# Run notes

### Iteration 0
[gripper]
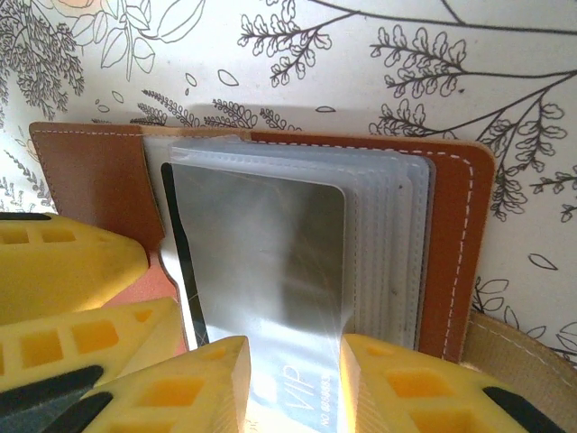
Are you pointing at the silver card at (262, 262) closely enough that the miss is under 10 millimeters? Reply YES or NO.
NO

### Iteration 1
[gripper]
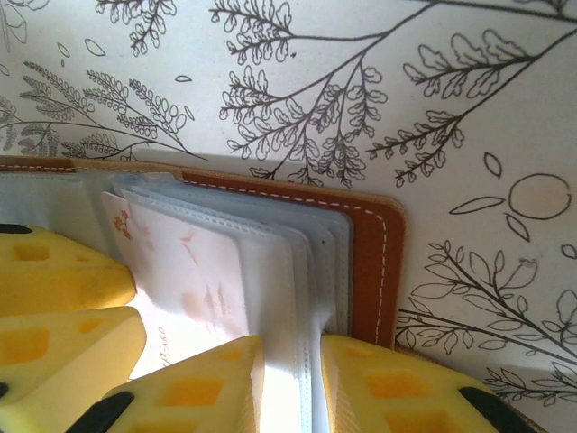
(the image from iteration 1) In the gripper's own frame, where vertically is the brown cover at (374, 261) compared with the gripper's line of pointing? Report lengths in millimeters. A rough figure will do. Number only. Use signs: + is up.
29

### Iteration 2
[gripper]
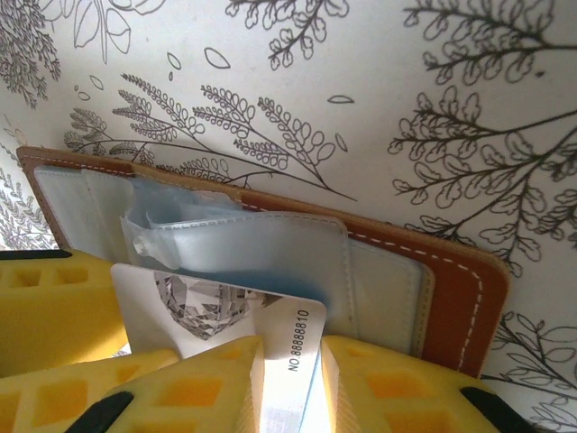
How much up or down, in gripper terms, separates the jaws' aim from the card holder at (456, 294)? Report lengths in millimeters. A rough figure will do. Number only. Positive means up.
31
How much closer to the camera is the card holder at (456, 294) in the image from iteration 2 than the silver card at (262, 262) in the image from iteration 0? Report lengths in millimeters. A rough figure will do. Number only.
27
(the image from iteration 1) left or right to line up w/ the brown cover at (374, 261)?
right
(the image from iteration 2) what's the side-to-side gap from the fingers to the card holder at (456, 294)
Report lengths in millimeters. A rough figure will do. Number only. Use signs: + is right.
30
